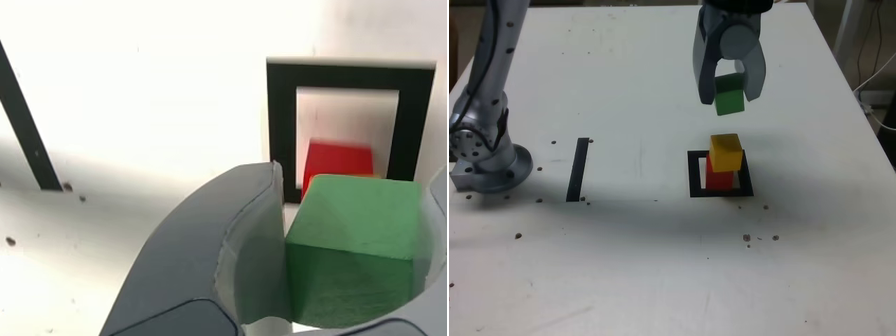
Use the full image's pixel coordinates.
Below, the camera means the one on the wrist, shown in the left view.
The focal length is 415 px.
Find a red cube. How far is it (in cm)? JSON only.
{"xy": [338, 157], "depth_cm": 25.5}
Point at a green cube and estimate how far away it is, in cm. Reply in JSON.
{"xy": [355, 252], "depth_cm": 11.1}
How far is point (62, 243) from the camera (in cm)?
36.6
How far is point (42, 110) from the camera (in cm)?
28.6
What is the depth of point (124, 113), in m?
0.28
